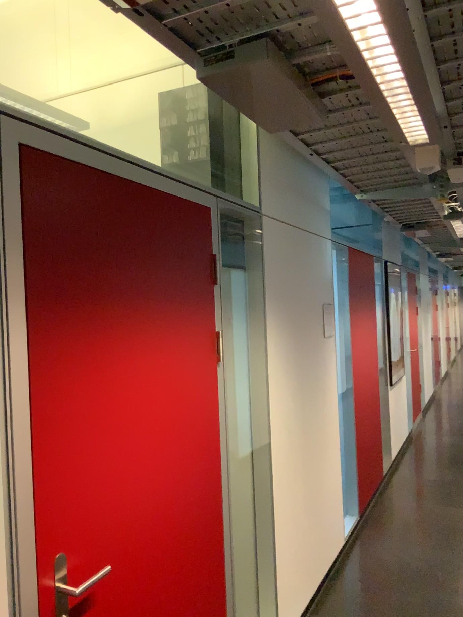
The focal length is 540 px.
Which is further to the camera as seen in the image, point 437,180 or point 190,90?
point 437,180

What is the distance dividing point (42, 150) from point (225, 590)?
2.01 metres

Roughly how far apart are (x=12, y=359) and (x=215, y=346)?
1.07 m

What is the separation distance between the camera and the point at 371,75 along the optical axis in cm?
129

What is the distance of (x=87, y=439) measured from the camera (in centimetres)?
139

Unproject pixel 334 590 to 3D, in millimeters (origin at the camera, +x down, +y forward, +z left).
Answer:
(1679, 3202, -610)

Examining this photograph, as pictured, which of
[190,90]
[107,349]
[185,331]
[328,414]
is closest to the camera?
[107,349]

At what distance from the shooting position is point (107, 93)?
2961 mm

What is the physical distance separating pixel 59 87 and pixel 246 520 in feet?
8.38

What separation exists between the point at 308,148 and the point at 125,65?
1326 mm

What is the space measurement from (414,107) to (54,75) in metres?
2.32

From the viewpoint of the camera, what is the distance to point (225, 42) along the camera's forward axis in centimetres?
124

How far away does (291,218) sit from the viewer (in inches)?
115

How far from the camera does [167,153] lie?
7.79 ft

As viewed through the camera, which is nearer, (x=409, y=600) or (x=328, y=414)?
(x=409, y=600)

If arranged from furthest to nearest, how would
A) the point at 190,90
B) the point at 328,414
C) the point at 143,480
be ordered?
the point at 328,414 > the point at 190,90 > the point at 143,480

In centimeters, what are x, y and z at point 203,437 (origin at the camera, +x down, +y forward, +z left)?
(47, 197, 10)

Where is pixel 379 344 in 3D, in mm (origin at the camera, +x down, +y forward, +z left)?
(328, 4901, -1350)

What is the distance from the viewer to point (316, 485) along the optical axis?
10.5 feet

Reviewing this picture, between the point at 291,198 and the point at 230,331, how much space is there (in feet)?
3.00

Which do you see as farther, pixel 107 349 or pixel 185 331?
pixel 185 331

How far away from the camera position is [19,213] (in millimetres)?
1191

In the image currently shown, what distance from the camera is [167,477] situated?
1738mm
